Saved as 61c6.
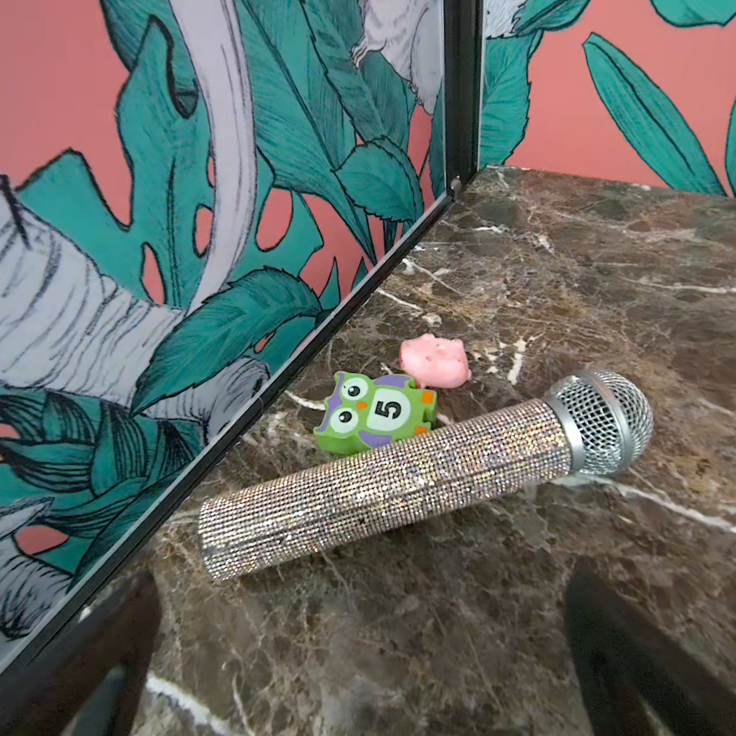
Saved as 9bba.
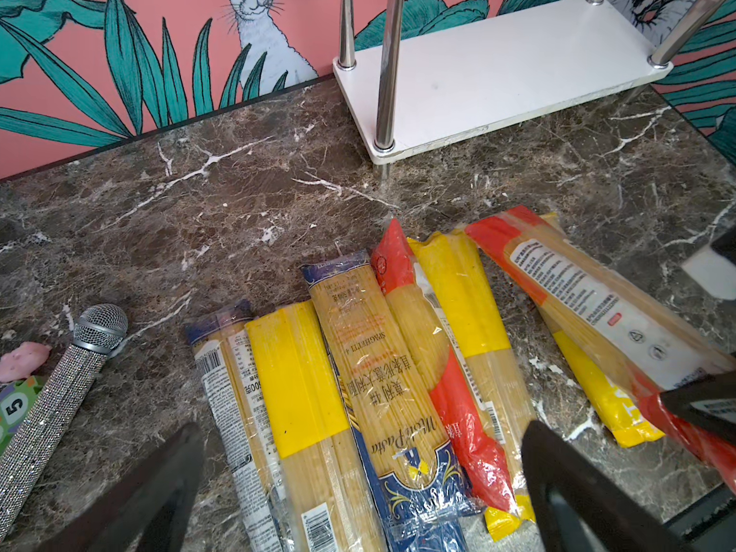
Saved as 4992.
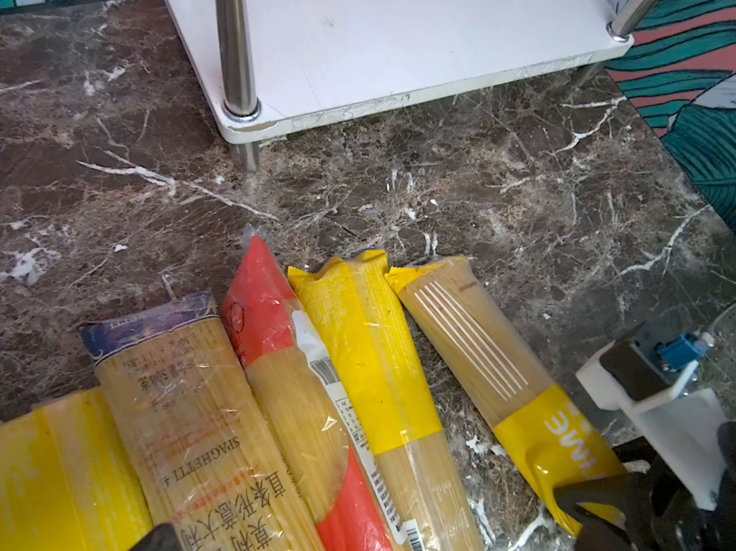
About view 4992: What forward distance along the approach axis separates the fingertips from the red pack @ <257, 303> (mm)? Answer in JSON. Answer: {"value_mm": 186}
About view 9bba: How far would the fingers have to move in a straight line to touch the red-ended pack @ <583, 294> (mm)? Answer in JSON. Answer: {"value_mm": 263}
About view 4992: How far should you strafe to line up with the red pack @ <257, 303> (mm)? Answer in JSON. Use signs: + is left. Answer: {"left_mm": 75}
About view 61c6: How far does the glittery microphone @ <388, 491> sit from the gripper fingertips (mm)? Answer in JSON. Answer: {"value_mm": 105}
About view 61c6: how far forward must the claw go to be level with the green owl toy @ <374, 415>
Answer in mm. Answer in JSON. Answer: {"value_mm": 149}
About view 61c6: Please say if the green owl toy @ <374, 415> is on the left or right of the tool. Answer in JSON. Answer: {"value": "right"}
